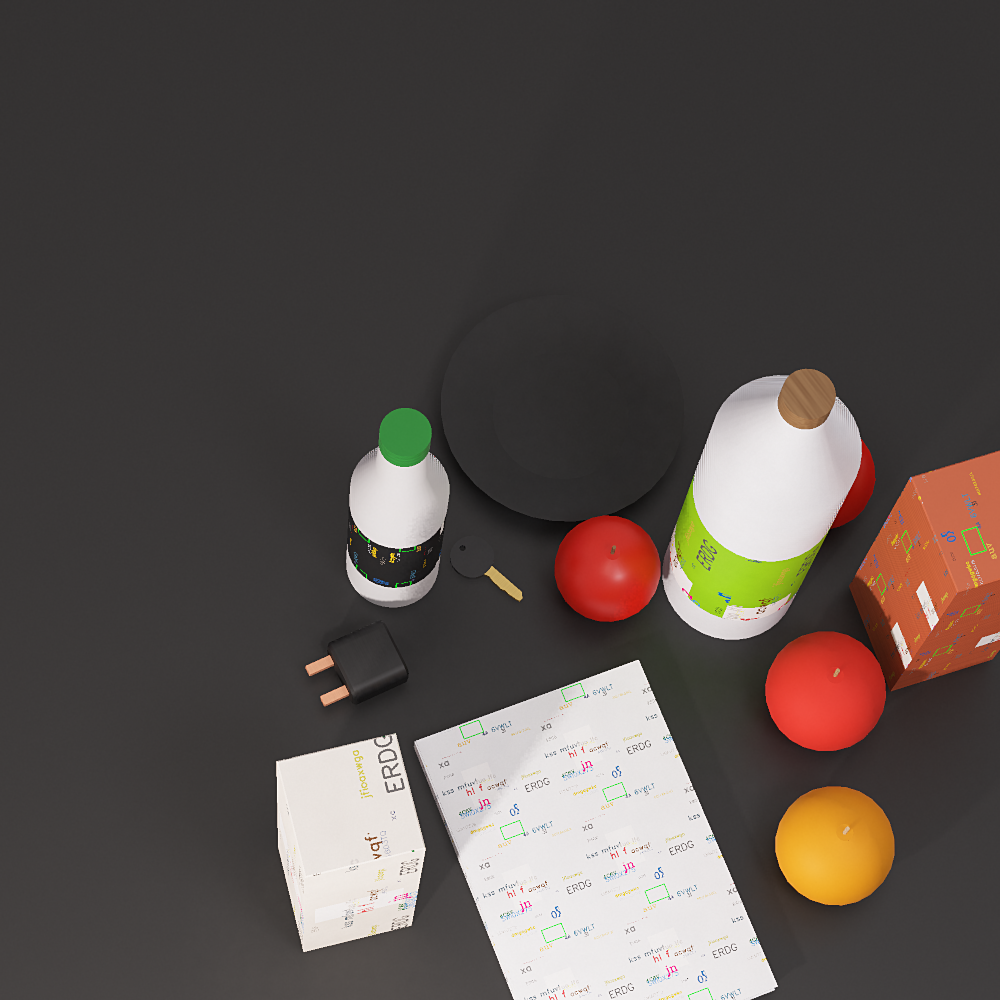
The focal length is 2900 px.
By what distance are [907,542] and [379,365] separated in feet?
1.276

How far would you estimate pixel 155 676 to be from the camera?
1.841 m

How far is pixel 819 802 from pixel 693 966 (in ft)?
0.419

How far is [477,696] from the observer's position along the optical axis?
185.1cm

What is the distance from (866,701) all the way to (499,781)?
0.234 metres

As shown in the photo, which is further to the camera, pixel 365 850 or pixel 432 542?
pixel 432 542

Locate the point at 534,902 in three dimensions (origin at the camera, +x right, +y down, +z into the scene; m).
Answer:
(0.021, 0.249, 1.794)

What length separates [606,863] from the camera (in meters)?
1.805

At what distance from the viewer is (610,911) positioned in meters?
1.795

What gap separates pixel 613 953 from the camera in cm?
178.6

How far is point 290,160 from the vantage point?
197.3 cm

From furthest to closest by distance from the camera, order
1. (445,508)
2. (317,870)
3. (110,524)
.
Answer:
1. (110,524)
2. (445,508)
3. (317,870)

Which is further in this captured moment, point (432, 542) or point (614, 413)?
point (614, 413)

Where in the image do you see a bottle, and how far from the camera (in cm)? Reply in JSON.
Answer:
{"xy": [760, 503], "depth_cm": 165.4}

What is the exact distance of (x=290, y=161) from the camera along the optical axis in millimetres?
1973

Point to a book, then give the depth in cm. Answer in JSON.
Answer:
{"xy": [592, 849], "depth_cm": 180.8}

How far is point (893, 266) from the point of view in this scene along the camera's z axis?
1976 mm

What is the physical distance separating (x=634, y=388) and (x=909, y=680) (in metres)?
0.265

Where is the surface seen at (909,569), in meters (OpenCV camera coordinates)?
(0.248, 0.042, 1.757)
